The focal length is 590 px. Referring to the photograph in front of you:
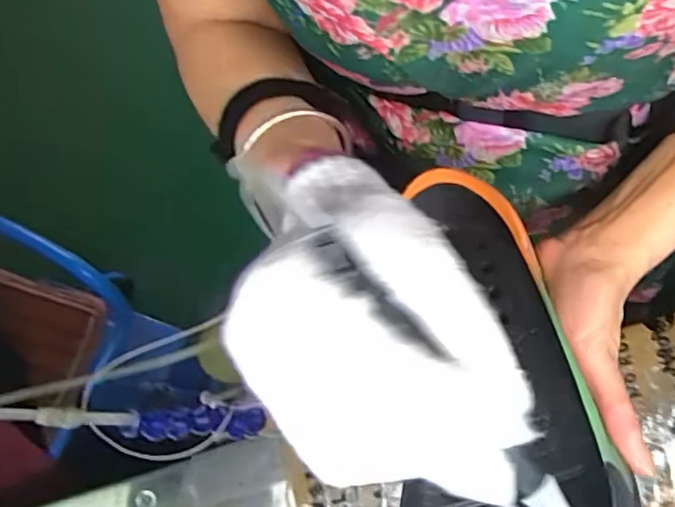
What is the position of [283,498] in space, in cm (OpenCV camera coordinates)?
(-4.5, 23.3, 58.5)

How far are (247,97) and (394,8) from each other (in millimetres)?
136

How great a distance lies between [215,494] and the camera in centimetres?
60.3

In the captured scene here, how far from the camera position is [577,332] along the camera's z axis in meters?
0.26

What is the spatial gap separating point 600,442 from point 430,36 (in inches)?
7.19

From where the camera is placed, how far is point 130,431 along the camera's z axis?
1.679ft

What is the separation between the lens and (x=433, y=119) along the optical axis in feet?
1.20

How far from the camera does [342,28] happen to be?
0.826ft

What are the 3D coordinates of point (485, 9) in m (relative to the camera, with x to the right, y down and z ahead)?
(0.060, -0.097, 0.229)

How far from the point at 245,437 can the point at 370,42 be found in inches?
17.23

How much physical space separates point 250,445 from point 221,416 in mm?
77

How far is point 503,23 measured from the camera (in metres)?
0.23

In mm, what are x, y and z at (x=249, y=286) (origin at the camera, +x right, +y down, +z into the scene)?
(-26, 11, 205)

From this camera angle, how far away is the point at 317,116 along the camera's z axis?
328 mm

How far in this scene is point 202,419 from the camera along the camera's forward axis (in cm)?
54.3

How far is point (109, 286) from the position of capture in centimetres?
93.8
